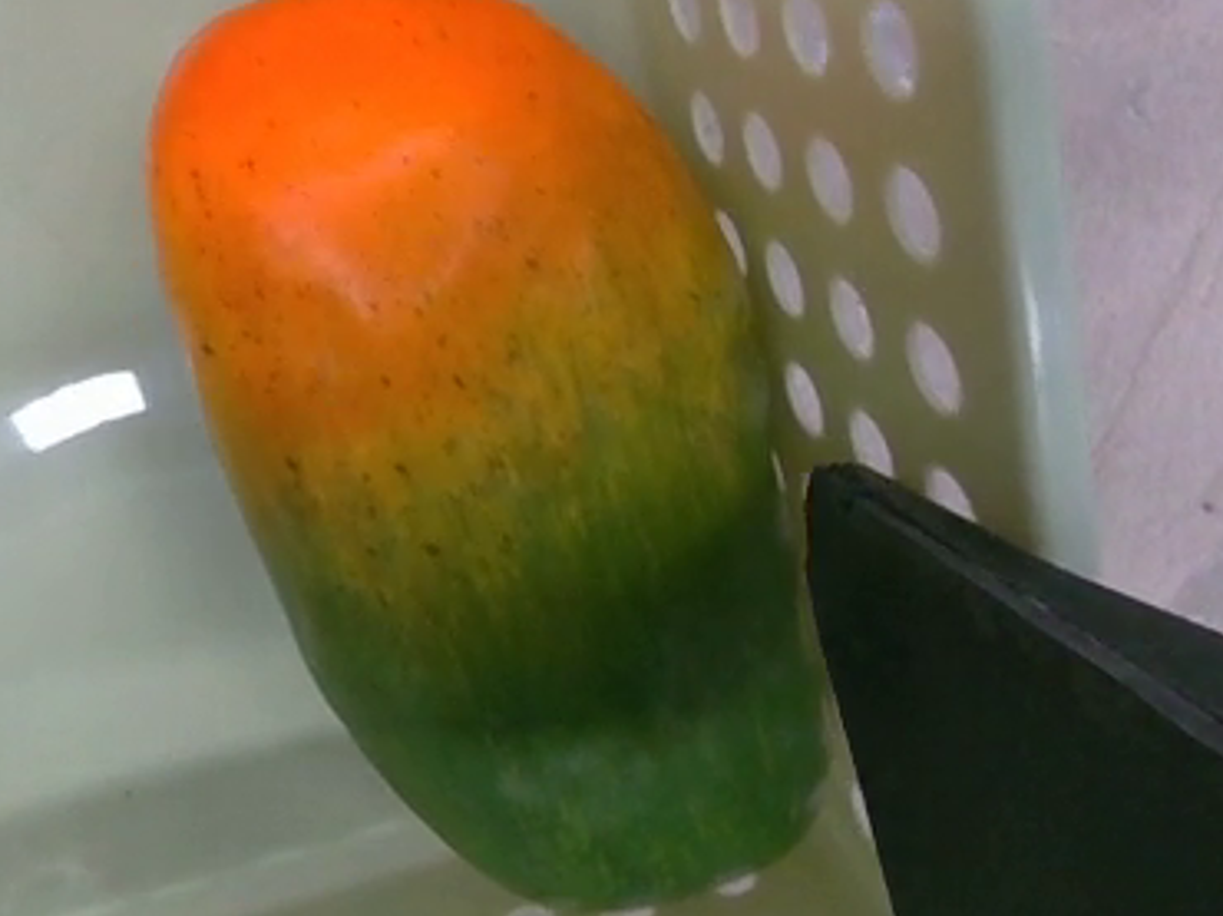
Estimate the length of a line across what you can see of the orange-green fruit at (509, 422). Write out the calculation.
Physical span: about 5.7 cm
Opposite edges: (245, 511), (756, 341)
Apparent span = sqrt((756 - 245)^2 + (511 - 341)^2) = 539 px
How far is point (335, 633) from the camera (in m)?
0.148
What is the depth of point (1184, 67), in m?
0.200
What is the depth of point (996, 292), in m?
0.115
